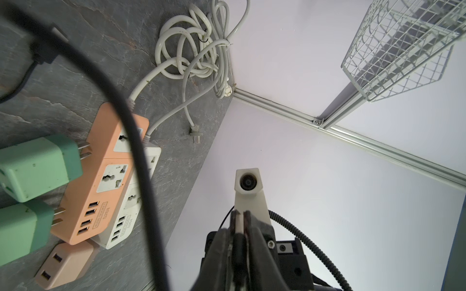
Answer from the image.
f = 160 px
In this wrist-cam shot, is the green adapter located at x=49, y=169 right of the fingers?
No.
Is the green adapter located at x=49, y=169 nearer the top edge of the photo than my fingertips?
Yes.
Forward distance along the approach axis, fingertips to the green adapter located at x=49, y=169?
Roughly 0.058 m.
